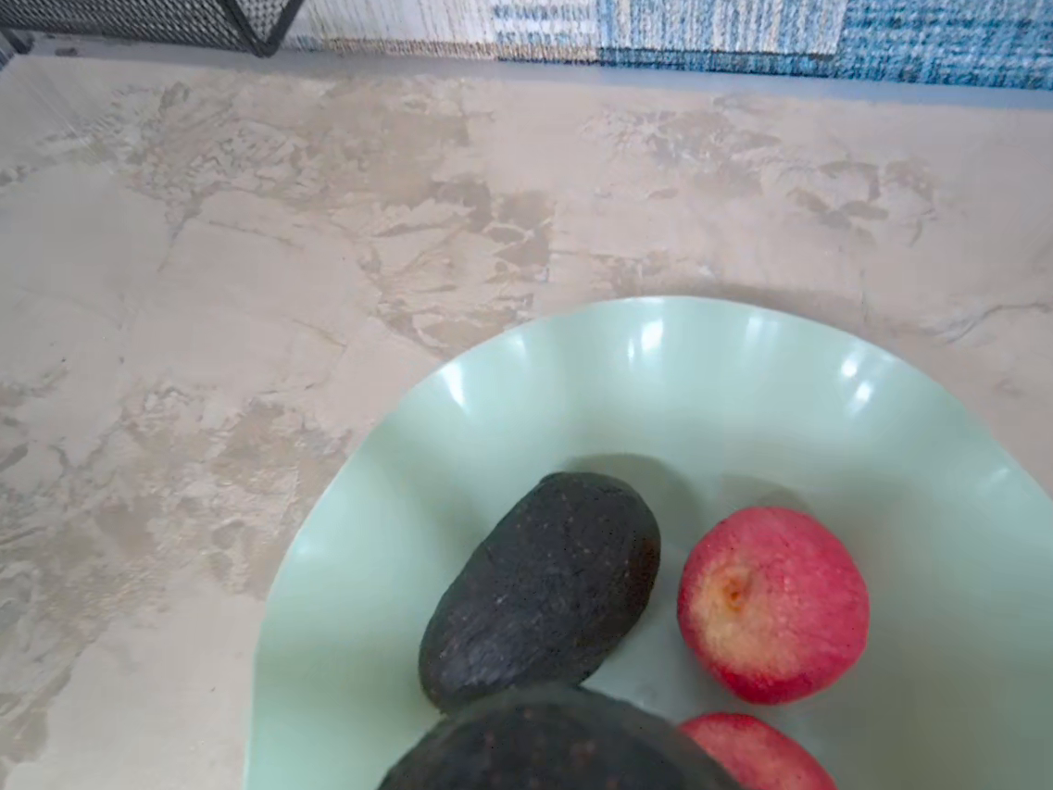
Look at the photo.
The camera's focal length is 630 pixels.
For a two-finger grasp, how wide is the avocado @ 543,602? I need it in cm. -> ~5.3 centimetres
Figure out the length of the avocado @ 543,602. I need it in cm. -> ~8.9 centimetres
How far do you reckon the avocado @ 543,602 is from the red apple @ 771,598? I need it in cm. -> ~6.6 centimetres
